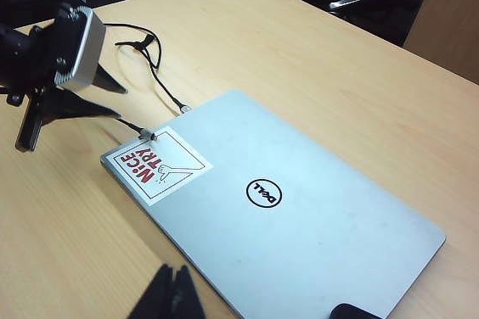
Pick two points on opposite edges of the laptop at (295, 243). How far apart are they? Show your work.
Real size ≈ 31.5 cm
Endpoints: (145, 138), (391, 311)
Size in the image = √((391 - 145)² + (311 - 138)²) = 301 px
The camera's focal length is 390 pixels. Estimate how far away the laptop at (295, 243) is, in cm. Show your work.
Depth = focal length · real size / size in the image = 390 · 31.5 / 301 = 40.8 cm
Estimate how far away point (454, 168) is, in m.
0.516
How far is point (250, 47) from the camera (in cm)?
70.6
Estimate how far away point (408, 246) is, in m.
0.396
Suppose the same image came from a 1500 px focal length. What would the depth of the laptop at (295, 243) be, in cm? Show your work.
Depth = focal length · real size / size in the image = 1500 · 31.5 / 301 = 157.0 cm
